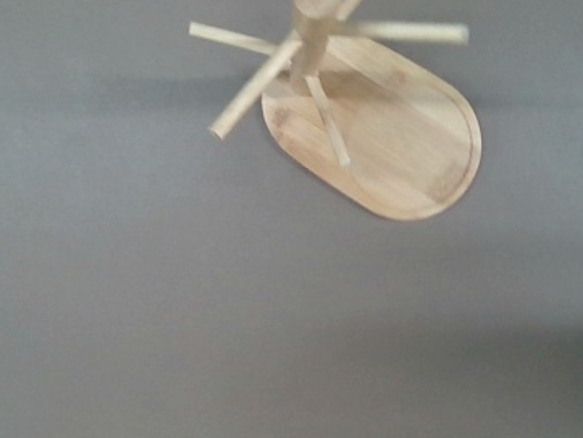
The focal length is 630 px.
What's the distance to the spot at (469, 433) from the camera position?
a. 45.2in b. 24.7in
b
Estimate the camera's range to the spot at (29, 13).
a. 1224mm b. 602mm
b
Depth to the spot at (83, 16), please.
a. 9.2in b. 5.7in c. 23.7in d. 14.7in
c
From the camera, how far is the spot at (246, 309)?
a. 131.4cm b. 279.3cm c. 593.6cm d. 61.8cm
d
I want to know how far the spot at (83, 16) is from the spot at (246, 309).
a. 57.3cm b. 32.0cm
b
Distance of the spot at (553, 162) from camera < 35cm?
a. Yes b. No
b
